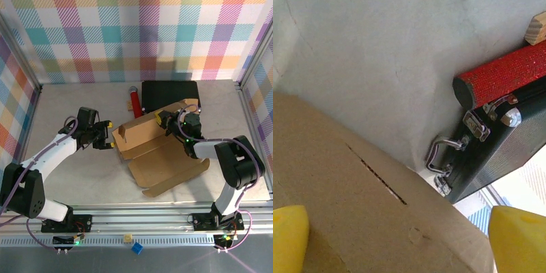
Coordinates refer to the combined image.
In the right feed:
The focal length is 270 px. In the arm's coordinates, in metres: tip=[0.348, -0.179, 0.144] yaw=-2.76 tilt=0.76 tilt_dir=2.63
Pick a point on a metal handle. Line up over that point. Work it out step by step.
Metal handle: pixel (432, 153)
Where the gripper would land: (284, 19)
Offset right in the picture ≈ 0.126 m
Offset up in the picture ≈ -0.289 m
Picture right, in the arm's axes = (cos(yaw), sin(yaw)) = (cos(-2.76), sin(-2.76)) = (-0.928, -0.372)
Picture up, in the arm's axes = (-sin(yaw), cos(yaw)) = (0.372, -0.928)
Move = offset right * picture right + offset up * picture up = 0.126 * (-0.928, -0.372) + (-0.289) * (0.372, -0.928) = (-0.224, 0.221) m
Goal = tip + move = (0.348, -0.179) + (-0.224, 0.221) = (0.124, 0.042) m
Distance to move = sqrt((-0.224)^2 + 0.221^2) = 0.315 m
Lined up before the move (within 0.02 m)? 0.315 >= 0.02, so no
